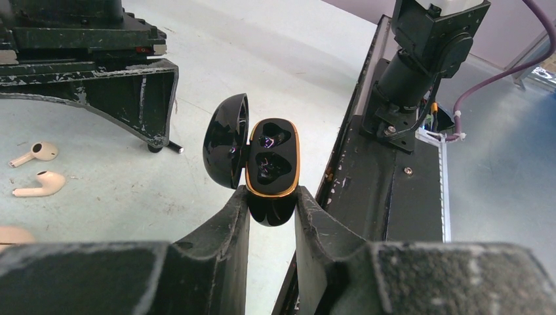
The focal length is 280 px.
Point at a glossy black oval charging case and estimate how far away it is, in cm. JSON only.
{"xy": [269, 157], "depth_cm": 12.4}
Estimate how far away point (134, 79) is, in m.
0.196
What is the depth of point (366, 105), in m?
0.373
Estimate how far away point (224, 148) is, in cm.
10.9
